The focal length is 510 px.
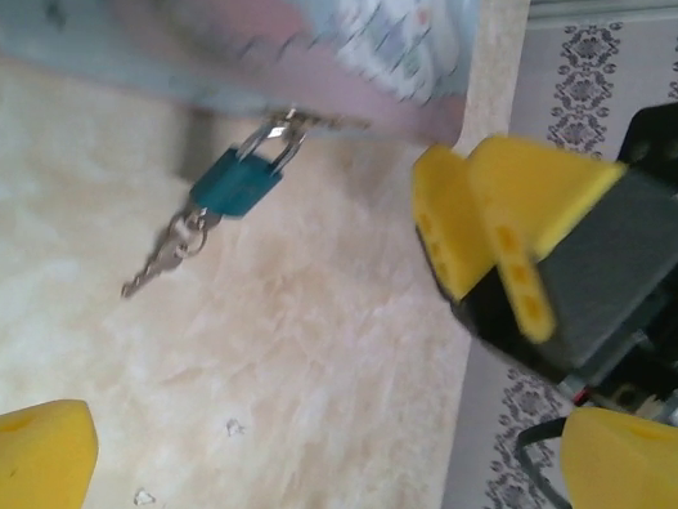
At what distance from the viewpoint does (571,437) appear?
93mm

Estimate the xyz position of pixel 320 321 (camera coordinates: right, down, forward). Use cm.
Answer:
(-1.0, 3.8, 29.1)

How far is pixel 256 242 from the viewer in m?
0.23

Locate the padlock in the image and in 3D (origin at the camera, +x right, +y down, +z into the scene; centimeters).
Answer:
(237, 181), at (-3.5, -2.5, 17.2)

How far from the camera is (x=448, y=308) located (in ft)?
1.67

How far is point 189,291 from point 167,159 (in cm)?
5.2

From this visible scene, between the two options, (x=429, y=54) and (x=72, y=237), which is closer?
(x=72, y=237)

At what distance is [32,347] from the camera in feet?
0.47

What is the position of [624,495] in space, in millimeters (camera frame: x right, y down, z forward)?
(44, 37, 78)

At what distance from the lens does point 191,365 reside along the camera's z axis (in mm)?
203

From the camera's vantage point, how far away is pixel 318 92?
0.394 feet

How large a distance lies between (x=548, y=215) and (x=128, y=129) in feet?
0.43

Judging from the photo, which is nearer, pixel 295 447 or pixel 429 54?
pixel 429 54

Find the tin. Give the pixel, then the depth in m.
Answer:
(243,10), 0.094 m

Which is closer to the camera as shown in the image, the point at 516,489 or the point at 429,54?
the point at 429,54

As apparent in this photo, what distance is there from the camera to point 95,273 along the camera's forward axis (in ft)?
0.52

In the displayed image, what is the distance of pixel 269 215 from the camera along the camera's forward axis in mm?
235

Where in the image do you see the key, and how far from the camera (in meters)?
(160, 260), 0.181 meters

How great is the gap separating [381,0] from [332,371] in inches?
8.85

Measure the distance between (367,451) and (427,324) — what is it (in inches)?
5.13
